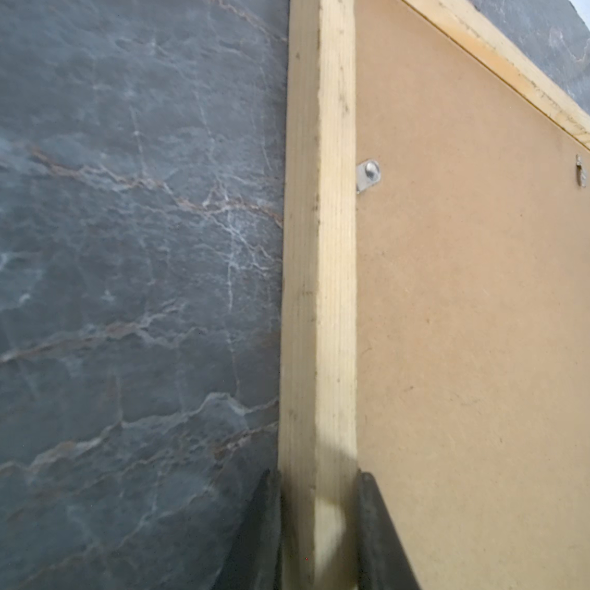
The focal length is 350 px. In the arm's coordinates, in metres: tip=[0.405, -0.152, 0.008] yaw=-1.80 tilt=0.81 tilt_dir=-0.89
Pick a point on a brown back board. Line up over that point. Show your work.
Brown back board: at (510, 430)
Spot straight below the gripper: (314, 490)
Error right in the image: about 0.098 m
Error up in the image: about 0.002 m
Image right, in the arm's axes = (cos(yaw), sin(yaw)) = (cos(-1.80), sin(-1.80)) = (-0.227, -0.974)
Image up, in the arm's axes = (-sin(yaw), cos(yaw)) = (0.974, -0.227)
Move = error right * image right + error up * image up = 0.098 * (-0.227, -0.974) + 0.002 * (0.974, -0.227) = (-0.020, -0.096) m
New position = tip + move = (0.405, -0.152) + (-0.020, -0.096) = (0.385, -0.248) m
Distance to move = sqrt((-0.020)^2 + (-0.096)^2) = 0.098 m
Lined up before the move (within 0.02 m)? 0.098 >= 0.02, so no
